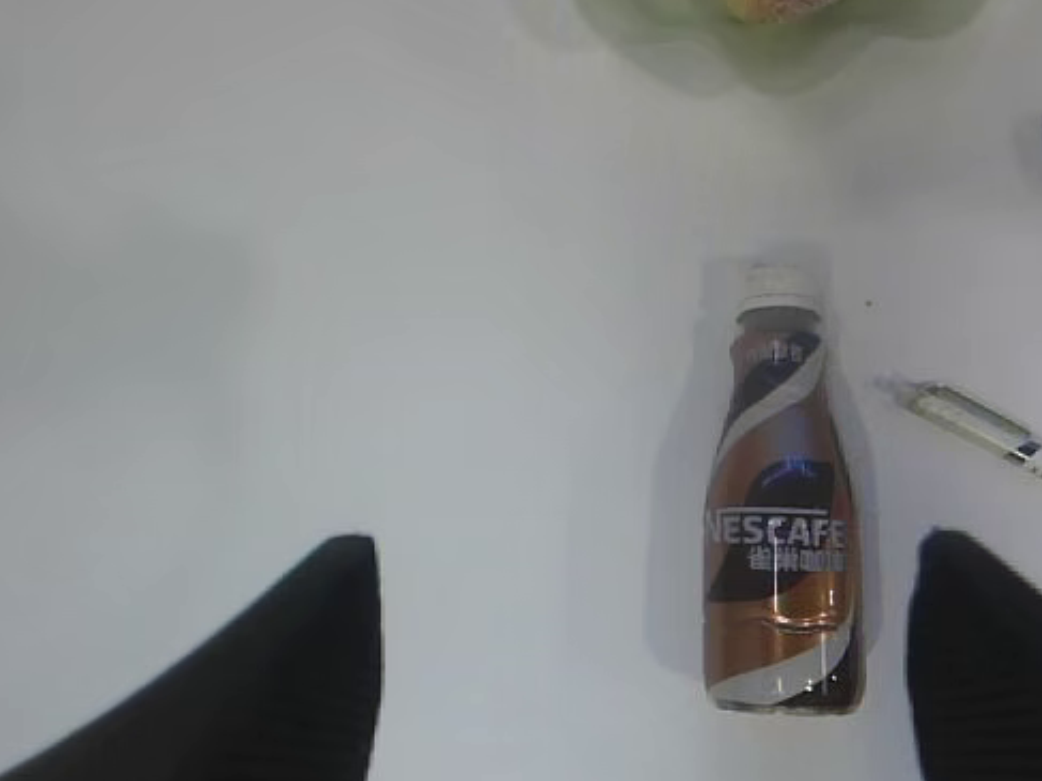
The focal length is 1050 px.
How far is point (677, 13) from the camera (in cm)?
46.3
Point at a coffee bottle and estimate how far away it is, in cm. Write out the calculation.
Position in the image: (790, 491)
Opposite edges: (784, 268), (784, 713)
Apparent span = 713 - 268 = 445 px
Actual span ≈ 16.3 cm
Distance = focal length × actual span / apparent span = 1050 × 16.3 / 445 = 38.5 cm
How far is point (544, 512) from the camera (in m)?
0.430
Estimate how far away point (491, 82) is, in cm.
46.1
